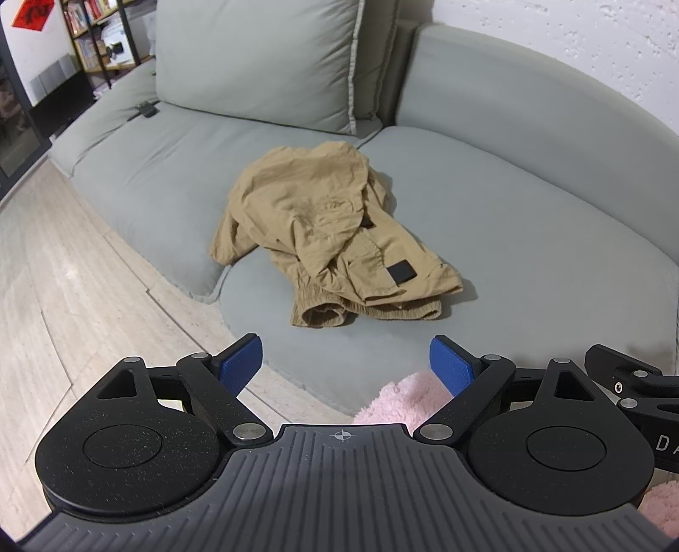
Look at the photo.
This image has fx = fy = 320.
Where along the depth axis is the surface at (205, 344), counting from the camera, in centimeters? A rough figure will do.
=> 73
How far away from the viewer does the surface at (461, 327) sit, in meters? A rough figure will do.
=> 0.36
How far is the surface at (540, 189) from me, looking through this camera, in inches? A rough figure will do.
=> 21
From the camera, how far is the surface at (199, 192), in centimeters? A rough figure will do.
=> 54
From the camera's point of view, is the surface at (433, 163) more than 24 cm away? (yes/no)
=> Yes.
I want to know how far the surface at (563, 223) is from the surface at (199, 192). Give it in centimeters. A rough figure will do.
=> 68
